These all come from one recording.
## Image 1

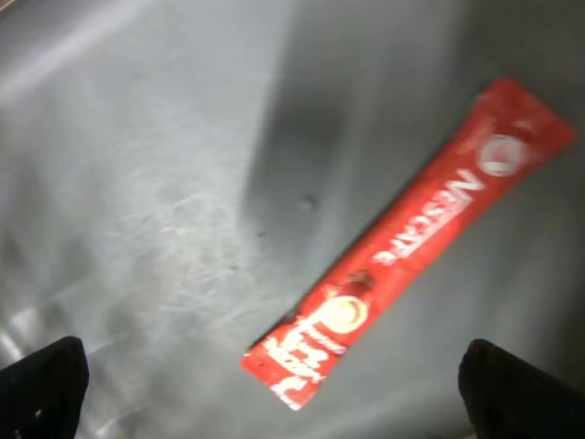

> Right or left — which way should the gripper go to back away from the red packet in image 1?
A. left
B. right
A
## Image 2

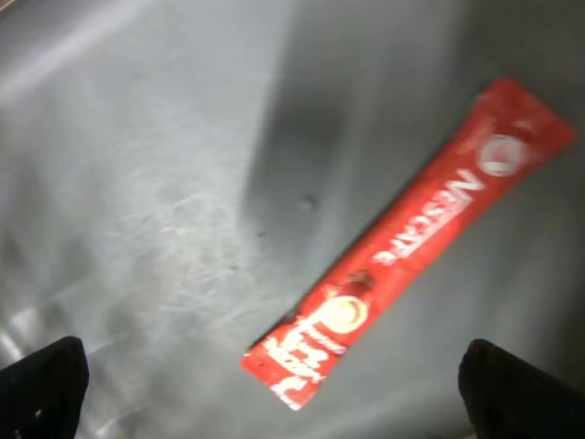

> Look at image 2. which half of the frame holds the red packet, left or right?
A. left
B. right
B
